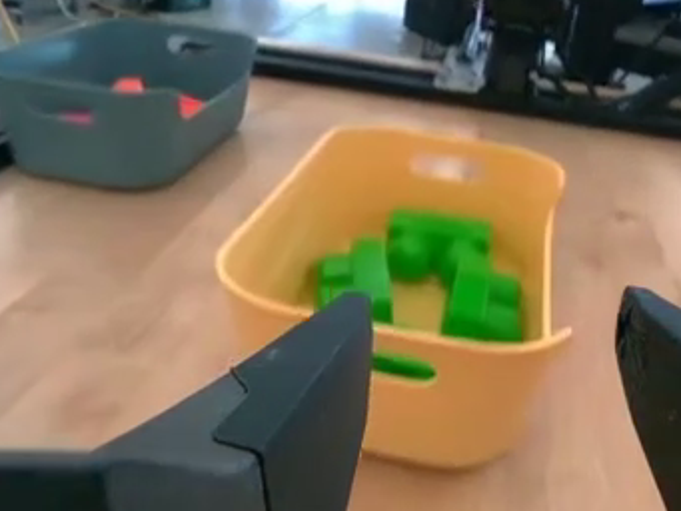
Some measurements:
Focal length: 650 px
**Question:** Work out how far the yellow bin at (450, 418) is from the camera's viewpoint. Answer in centimetres.
**Answer:** 25.4 cm

**Question:** how much to nudge the hand left or right for the yellow bin
Answer in centimetres.
**Answer:** left by 0.3 cm

**Question:** If I want the jaws centered on the yellow bin vertically in the wrist view, how far up or down do I go (centimetres)?
**Answer:** down by 10.6 cm

